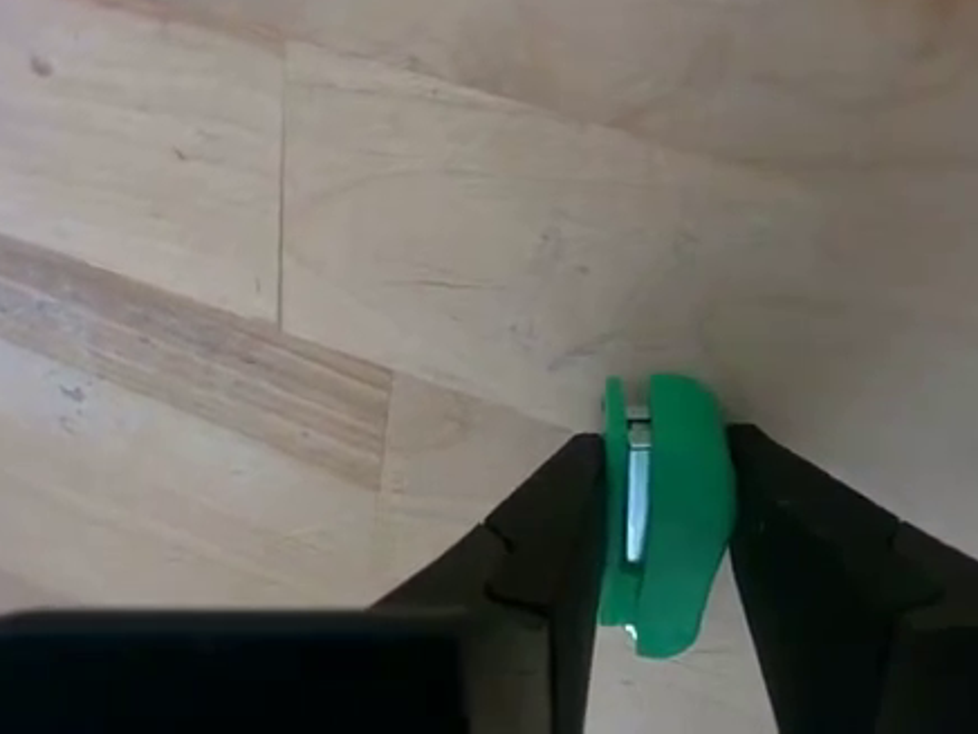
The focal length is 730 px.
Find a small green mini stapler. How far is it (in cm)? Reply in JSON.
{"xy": [660, 515], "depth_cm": 9.0}
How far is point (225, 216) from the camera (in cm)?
11.0
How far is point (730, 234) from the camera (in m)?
0.09
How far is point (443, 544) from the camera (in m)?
0.13
